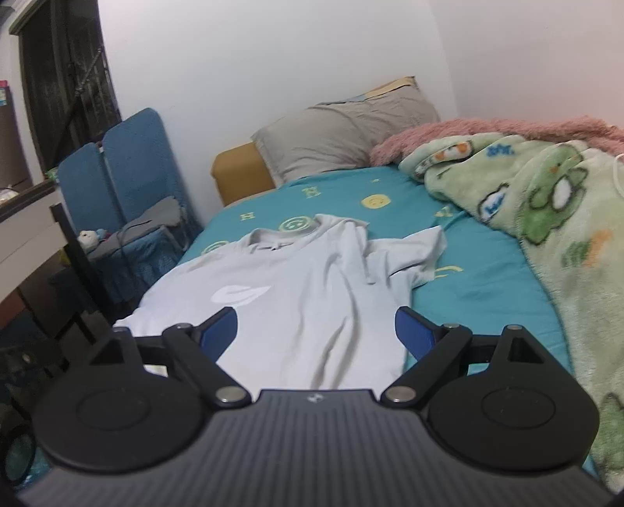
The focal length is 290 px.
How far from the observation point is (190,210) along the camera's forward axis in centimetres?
128.7

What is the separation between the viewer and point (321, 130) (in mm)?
961

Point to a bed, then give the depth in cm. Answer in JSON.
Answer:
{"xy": [487, 280], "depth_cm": 34.8}

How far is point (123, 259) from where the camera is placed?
91.2cm

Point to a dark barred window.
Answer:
[66, 74]

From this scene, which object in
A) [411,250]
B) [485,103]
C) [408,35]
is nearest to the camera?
[411,250]

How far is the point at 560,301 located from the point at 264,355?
0.35 m

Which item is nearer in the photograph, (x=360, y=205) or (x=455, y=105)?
(x=360, y=205)

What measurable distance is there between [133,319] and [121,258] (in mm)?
616

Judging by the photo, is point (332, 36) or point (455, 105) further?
point (455, 105)

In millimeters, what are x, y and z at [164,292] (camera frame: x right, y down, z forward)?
(-308, 100, 522)

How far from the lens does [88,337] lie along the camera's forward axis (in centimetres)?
108.3

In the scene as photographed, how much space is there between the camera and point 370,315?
330 mm

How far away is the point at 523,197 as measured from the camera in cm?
37.4

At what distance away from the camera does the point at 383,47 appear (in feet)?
3.30

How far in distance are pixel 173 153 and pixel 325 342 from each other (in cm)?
124.1

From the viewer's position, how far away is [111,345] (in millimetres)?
66

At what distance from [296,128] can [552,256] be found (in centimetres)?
90.6

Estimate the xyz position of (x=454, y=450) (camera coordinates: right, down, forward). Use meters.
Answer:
(0.025, 0.038, 0.038)
